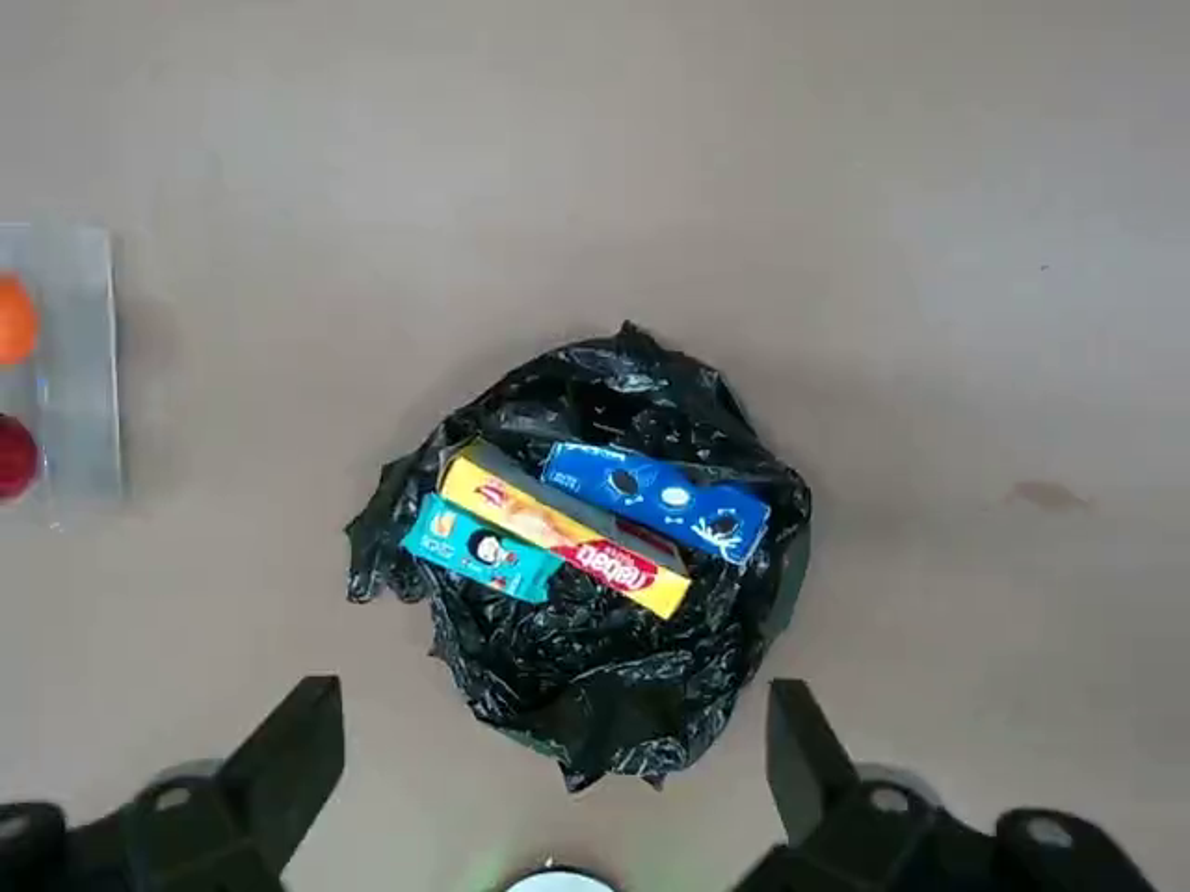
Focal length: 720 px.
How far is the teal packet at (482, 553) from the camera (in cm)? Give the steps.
Real span ≈ 11.9 cm
Endpoints: (417, 521), (545, 585)
Apparent span = sqrt((545 - 417)^2 + (585 - 521)^2) = 143 px
Depth = focal length * real span / apparent span = 720 * 11.9 / 143 = 59.9 cm
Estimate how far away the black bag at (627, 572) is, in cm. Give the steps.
Real span ≈ 32.7 cm
Endpoints: (456, 413), (745, 681)
Apparent span = sqrt((745 - 456)^2 + (681 - 413)^2) = 394 px
Depth = focal length * real span / apparent span = 720 * 32.7 / 394 = 59.8 cm
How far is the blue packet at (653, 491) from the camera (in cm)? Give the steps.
Real span ≈ 17.7 cm
Endpoints: (551, 450), (761, 536)
Apparent span = sqrt((761 - 551)^2 + (536 - 450)^2) = 227 px
Depth = focal length * real span / apparent span = 720 * 17.7 / 227 = 56.1 cm
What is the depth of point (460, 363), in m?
0.596
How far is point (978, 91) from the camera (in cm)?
53.8
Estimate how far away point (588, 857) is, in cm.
71.6
